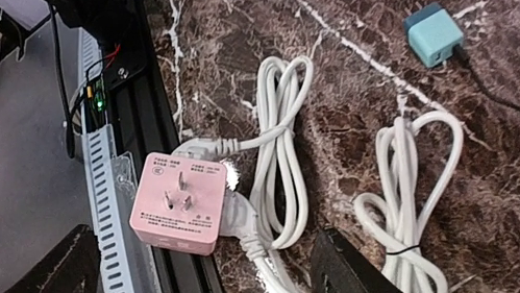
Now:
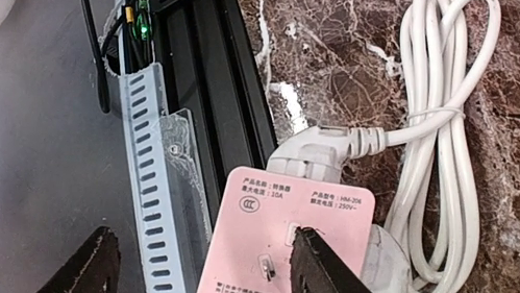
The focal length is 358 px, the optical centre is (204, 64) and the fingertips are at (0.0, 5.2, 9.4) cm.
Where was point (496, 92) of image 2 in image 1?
[321, 118]
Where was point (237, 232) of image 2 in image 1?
[151, 186]
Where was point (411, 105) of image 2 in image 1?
[260, 129]
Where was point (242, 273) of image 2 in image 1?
[155, 207]
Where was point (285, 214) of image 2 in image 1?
[177, 176]
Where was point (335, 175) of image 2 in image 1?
[206, 159]
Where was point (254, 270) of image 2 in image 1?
[161, 205]
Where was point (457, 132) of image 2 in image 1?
[286, 140]
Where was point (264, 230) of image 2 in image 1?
[166, 184]
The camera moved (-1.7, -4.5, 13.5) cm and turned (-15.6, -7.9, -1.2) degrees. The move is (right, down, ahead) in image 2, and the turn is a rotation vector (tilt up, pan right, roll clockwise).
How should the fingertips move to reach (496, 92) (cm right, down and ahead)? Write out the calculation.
Match in image 1: (321, 118)
Lens distortion: too large to triangulate
Estimated depth ≈ 15.1 cm
Right of the camera ≈ 16.1 cm
Down from the camera ≈ 1.5 cm
Offset = (right, down, depth) - fingertips = (16.1, 1.5, 15.1) - (0.0, 5.2, 9.4) = (16.1, -3.7, 5.7) cm
Would closing now pinch that exact spot? no
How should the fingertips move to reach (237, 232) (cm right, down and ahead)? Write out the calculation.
Match in image 1: (151, 186)
Lens distortion: noticeable, but triangulation still works here
With the camera's turn undone = (151, 186) rotated by (15.6, 7.9, 1.2) degrees = (201, 83)
Shift in y = 83 - 232 = -149 px
Pixels from centre = 83 - 64 = 19 px
Depth = (focal length * move down - pixels from centre * move ahead) / shift = (358 * (-4.5) - 19 * 13.5) / (-149) = (-1611 - 256.5) / (-149) = -1867.5 / (-149) = 12.5 cm
Right of the camera ≈ 1.2 cm
Down from the camera ≈ 6.3 cm
Offset = (right, down, depth) - fingertips = (1.2, 6.3, 12.5) - (0.0, 5.2, 9.4) = (1.2, 1.1, 3.1) cm
Would closing now pinch that exact spot? no
